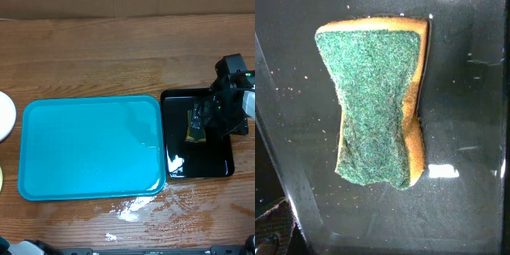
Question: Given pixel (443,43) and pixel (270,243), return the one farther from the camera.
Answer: pixel (443,43)

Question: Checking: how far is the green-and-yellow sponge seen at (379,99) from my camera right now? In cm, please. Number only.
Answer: 11.8

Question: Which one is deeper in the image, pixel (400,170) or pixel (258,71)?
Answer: pixel (258,71)

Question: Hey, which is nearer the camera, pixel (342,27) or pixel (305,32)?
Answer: pixel (342,27)

